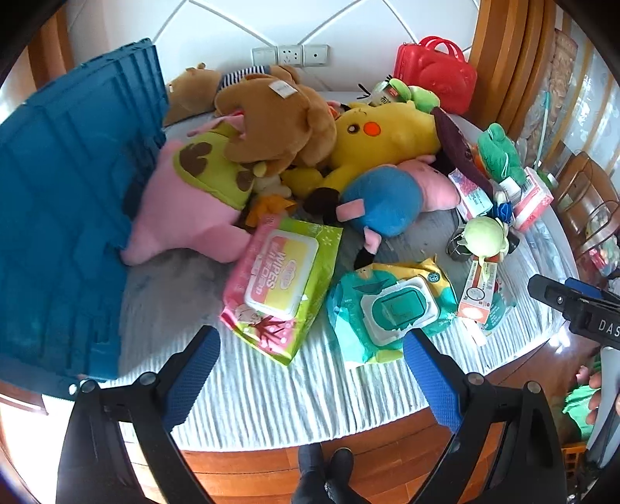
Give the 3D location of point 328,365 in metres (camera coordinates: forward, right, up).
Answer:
(0.244, 0.020, -0.114)

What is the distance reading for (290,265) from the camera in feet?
0.845

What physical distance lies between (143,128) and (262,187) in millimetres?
229

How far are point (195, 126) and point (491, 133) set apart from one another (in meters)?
0.713

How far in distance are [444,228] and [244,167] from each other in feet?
1.055

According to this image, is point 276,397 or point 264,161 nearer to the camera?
point 276,397

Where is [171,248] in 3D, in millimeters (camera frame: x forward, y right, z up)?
(292, -193, 18)

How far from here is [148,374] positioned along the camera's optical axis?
0.221ft

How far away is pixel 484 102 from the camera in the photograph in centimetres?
65.5

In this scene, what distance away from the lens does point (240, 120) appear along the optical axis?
0.287 metres

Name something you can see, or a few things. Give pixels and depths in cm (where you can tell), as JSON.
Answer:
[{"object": "green frog plush", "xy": [500, 151], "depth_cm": 30.9}, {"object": "pink-green wipes pack", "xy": [283, 287], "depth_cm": 25.2}, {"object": "blue crate", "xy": [66, 217]}, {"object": "teal wipes pack", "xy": [388, 310], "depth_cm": 25.5}, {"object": "yellow plush", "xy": [384, 136], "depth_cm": 30.8}, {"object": "red toy case", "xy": [436, 74], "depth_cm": 51.8}]

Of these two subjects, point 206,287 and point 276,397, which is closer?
point 276,397

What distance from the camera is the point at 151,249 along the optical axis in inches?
10.95

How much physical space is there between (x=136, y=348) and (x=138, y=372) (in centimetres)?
3.3

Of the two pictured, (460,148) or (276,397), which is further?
(460,148)

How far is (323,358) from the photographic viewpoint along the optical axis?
0.248 meters

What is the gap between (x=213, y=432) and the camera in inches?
7.78

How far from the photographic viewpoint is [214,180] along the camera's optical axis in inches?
9.89
